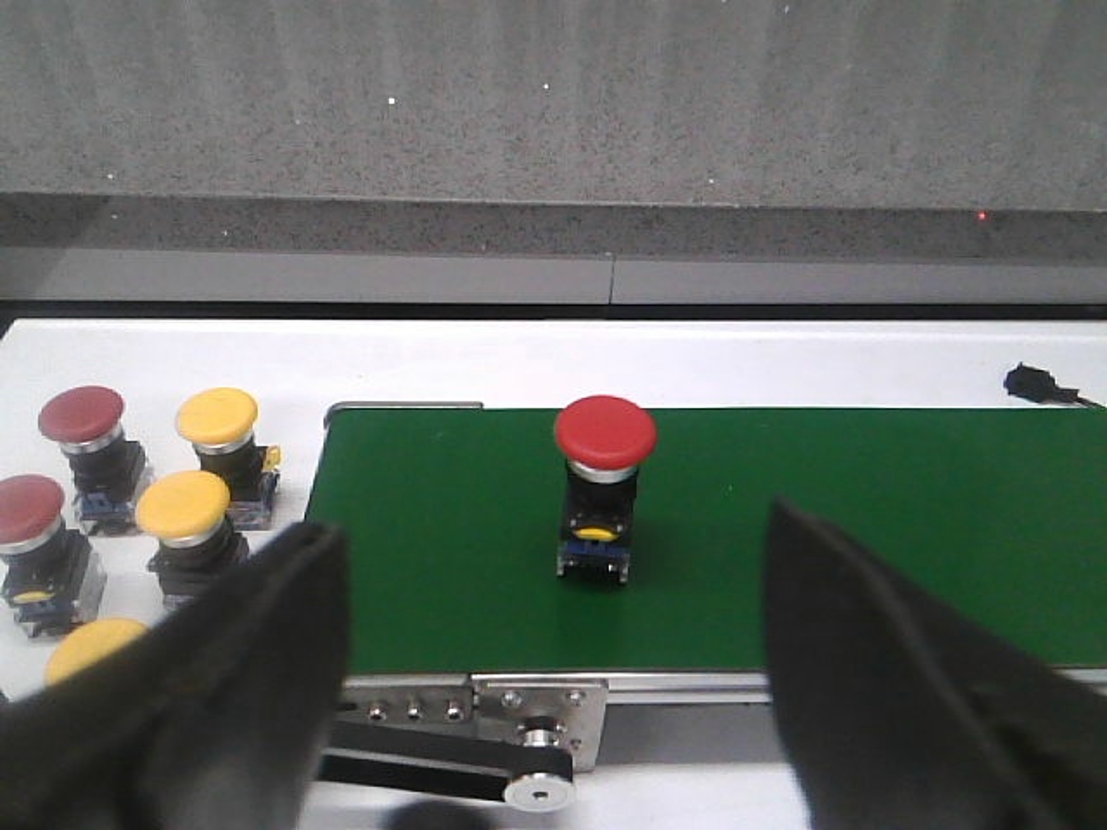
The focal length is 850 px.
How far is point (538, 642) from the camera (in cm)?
33.4
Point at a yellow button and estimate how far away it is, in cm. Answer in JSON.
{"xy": [217, 415], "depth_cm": 41.7}
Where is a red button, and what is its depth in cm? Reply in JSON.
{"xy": [601, 431], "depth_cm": 31.9}
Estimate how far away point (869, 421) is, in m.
0.437
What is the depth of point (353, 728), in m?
0.312
